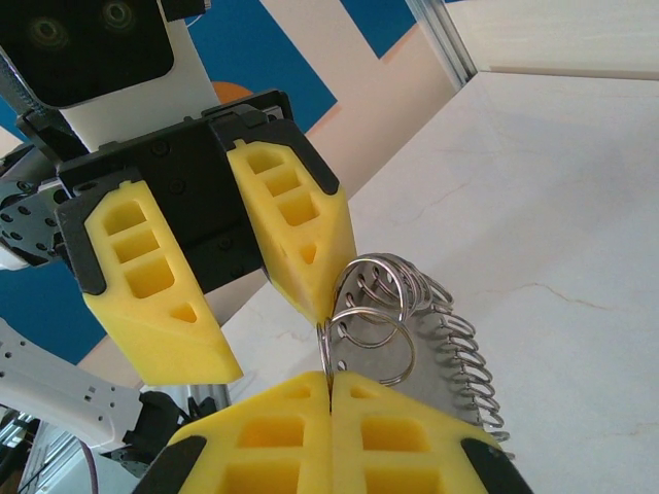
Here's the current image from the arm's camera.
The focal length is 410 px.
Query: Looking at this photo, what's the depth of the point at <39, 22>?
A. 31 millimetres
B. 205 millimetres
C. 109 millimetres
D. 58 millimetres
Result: C.
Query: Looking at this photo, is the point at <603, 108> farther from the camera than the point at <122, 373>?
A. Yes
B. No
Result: B.
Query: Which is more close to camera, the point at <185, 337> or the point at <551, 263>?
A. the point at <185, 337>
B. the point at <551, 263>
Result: A.
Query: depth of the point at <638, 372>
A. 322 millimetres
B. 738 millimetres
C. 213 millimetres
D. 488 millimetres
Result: A.
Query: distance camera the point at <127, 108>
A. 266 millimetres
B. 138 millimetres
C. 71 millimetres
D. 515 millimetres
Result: B.
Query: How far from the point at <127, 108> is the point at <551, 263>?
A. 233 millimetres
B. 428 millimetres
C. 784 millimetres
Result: B.
